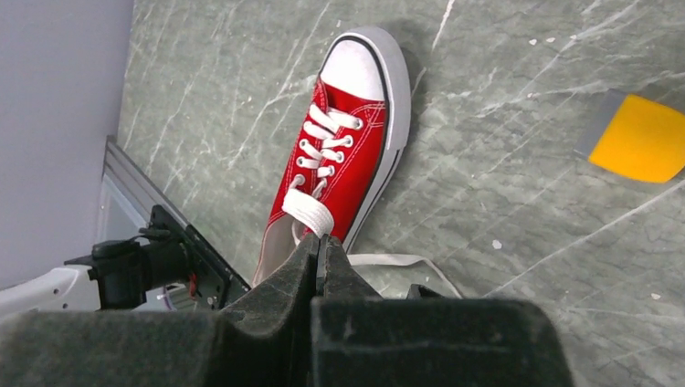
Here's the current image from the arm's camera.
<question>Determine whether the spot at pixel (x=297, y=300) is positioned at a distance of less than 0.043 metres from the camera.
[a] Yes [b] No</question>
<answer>[b]</answer>
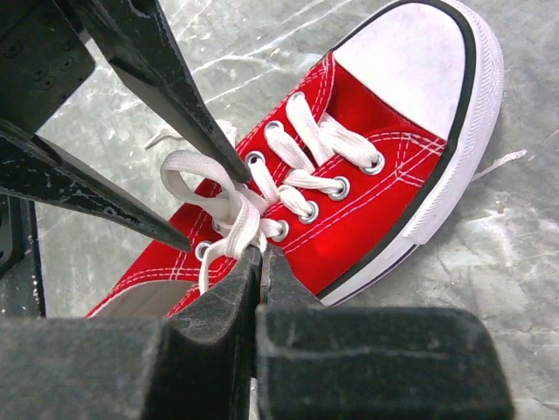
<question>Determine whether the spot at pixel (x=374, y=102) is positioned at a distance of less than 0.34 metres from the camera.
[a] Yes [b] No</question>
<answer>[a]</answer>
